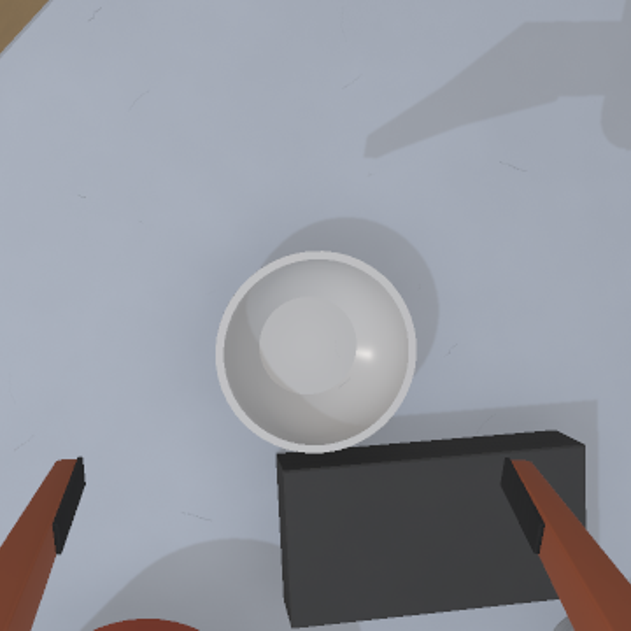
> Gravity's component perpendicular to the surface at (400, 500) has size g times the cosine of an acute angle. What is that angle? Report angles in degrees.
0
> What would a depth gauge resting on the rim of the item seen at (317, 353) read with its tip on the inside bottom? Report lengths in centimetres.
2.3
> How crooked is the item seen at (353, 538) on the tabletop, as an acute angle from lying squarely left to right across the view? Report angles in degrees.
3
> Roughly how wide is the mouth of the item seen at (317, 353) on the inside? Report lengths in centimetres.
7.6
